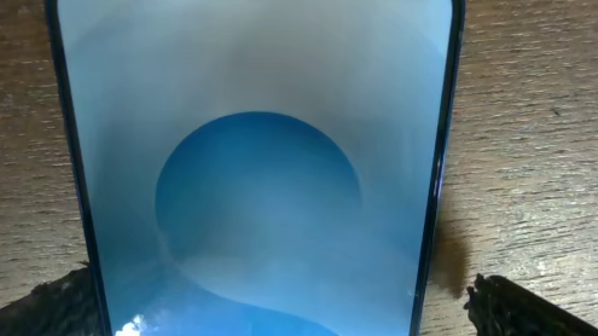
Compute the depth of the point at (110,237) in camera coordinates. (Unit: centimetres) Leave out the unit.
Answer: 9
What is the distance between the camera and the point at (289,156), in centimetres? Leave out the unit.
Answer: 8
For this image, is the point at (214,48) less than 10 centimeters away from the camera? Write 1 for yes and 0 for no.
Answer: 1
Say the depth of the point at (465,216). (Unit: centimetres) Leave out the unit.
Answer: 10
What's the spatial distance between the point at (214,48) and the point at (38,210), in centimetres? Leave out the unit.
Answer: 6
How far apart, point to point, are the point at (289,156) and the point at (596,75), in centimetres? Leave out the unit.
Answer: 7
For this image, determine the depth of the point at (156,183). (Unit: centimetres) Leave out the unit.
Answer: 8
